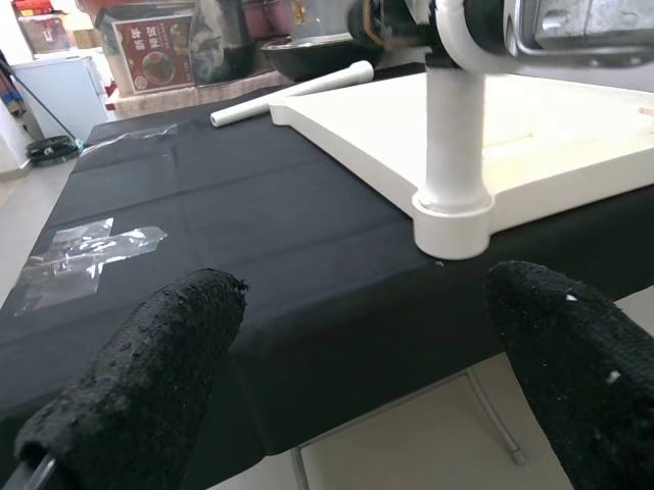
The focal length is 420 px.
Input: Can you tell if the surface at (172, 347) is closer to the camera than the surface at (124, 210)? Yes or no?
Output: yes
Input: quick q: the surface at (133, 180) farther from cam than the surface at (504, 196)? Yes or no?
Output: yes
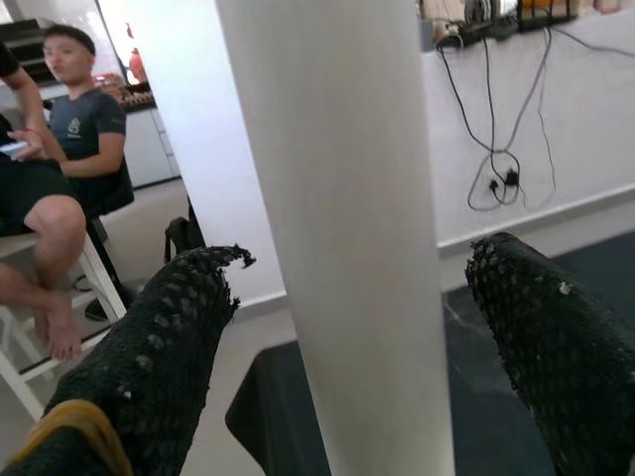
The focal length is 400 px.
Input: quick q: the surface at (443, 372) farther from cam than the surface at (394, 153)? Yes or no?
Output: yes
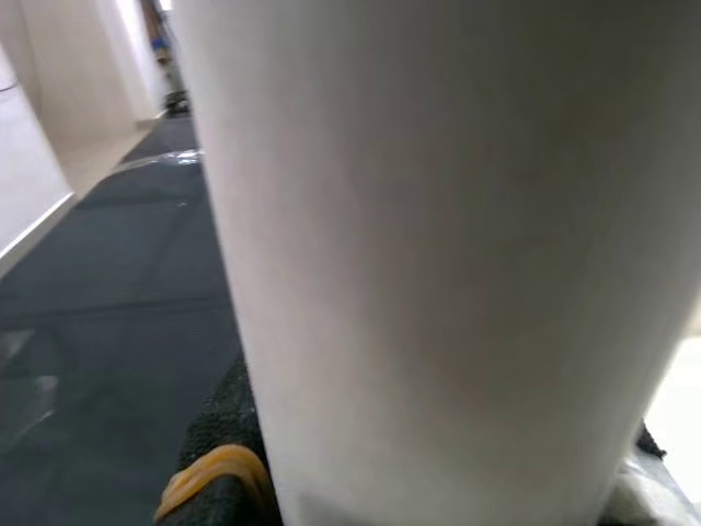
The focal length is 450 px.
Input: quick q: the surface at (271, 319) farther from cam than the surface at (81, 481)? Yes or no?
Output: no
